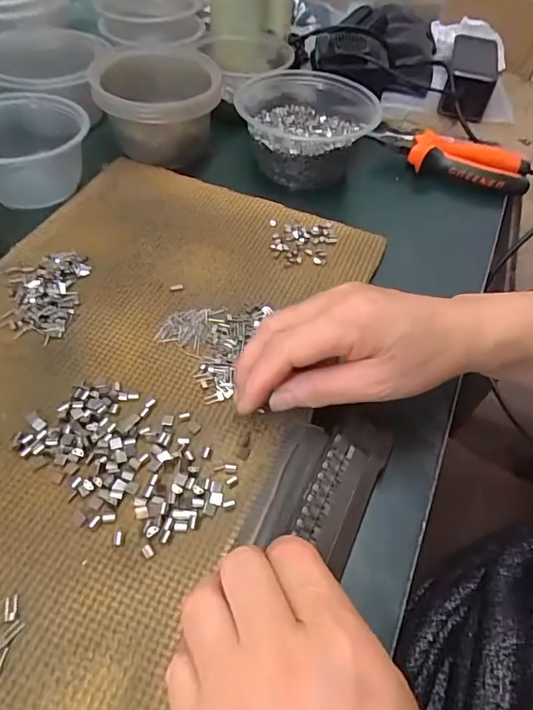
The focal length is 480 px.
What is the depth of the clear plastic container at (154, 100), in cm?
46.2
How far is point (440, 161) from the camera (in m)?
0.497
